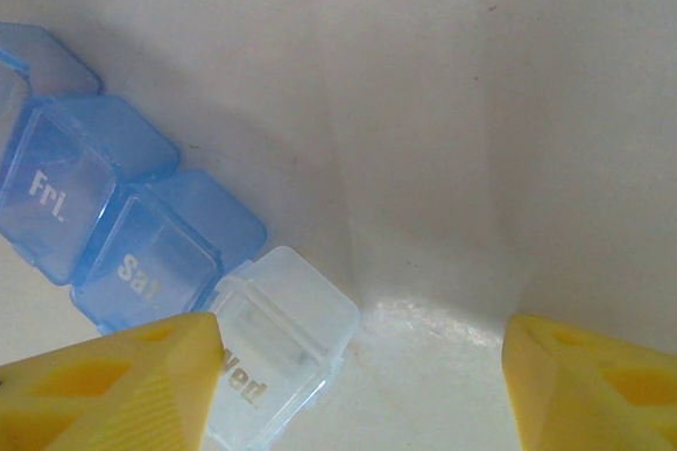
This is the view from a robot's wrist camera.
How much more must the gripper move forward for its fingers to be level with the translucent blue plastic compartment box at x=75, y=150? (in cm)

Close to 1.9cm.

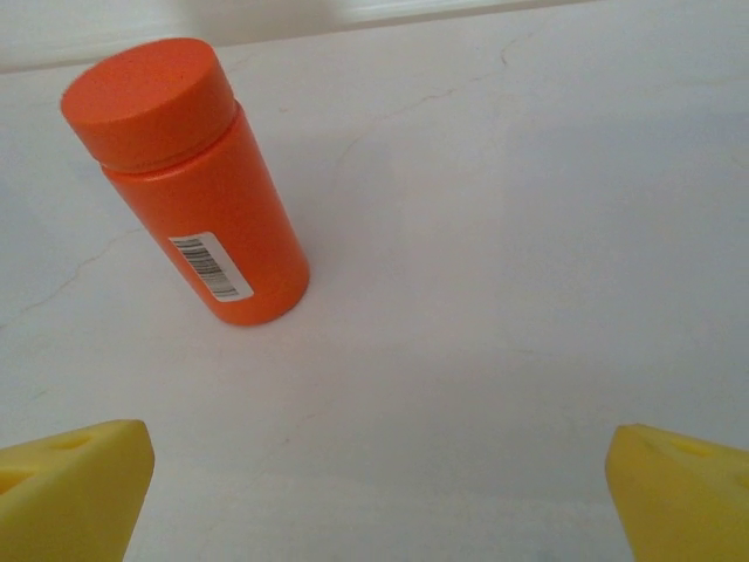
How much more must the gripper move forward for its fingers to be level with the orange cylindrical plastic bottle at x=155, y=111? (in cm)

Close to 6.9cm.

